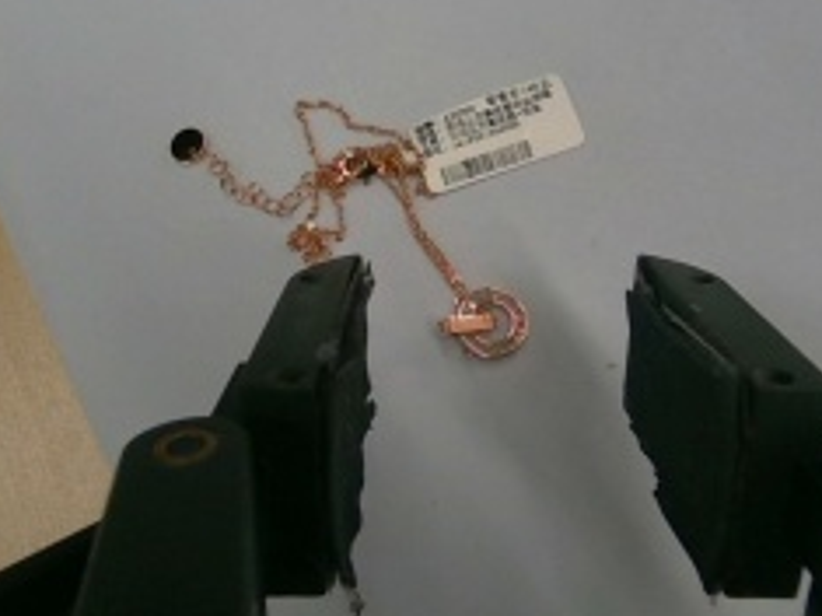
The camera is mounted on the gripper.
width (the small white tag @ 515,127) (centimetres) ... 1.5
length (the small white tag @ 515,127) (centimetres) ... 2.9
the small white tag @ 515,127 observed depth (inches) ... 5.6
